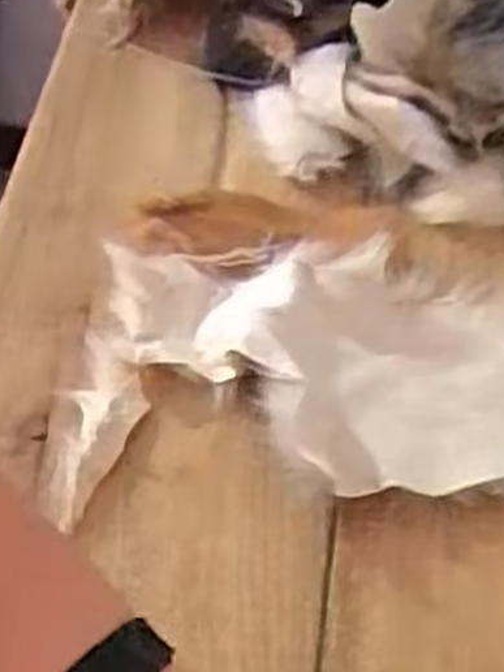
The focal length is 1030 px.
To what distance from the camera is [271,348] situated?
0.491 metres

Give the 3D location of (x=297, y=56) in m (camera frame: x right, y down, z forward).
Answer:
(0.026, -0.158, 0.637)

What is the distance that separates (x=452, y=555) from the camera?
1.554 feet

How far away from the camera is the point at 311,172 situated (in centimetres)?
62.1

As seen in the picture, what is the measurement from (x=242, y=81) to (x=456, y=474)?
299 mm

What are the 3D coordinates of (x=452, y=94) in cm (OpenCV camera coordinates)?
(11.4, -13.4, 62.3)

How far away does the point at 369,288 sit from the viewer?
1.810 ft

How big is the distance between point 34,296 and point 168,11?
223 millimetres

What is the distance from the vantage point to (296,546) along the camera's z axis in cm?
47.2

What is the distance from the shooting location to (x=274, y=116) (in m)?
0.644

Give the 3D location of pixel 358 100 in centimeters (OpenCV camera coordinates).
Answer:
(6.0, -12.9, 61.6)

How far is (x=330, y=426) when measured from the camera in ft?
1.648

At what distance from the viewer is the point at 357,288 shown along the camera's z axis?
0.548 m

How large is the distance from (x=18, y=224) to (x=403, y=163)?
21.9 centimetres

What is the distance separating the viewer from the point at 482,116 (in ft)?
2.050
